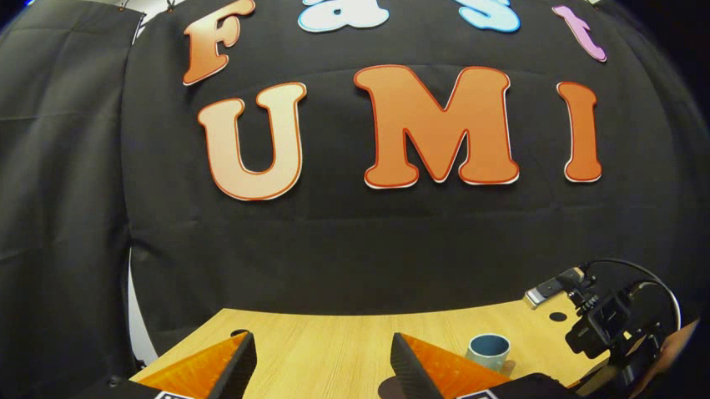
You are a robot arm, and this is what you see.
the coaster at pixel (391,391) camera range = 31.9 cm.
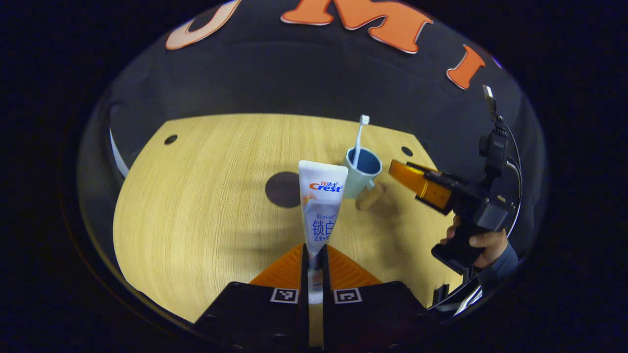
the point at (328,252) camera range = 13.3 cm.
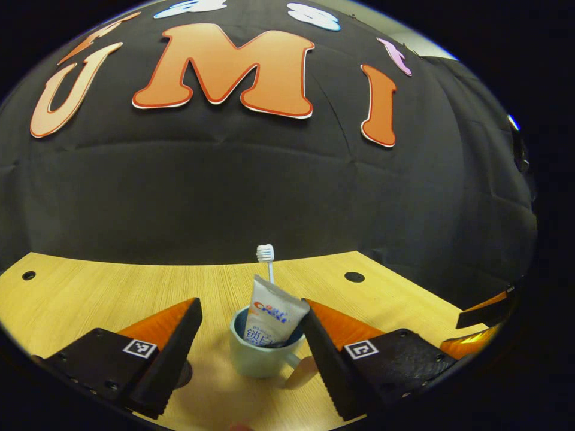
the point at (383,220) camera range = 61.2 cm.
